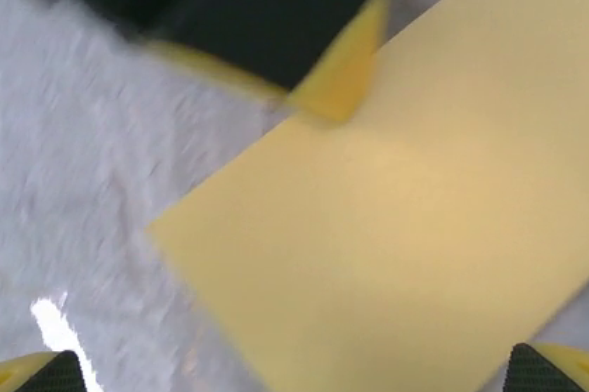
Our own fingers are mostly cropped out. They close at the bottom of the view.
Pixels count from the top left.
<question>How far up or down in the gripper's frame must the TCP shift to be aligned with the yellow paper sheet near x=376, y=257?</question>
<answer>2.8 centimeters down.</answer>
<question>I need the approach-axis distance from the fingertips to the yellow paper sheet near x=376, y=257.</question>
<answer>7.5 centimeters.</answer>
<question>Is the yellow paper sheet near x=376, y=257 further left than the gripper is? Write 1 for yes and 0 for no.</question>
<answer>0</answer>
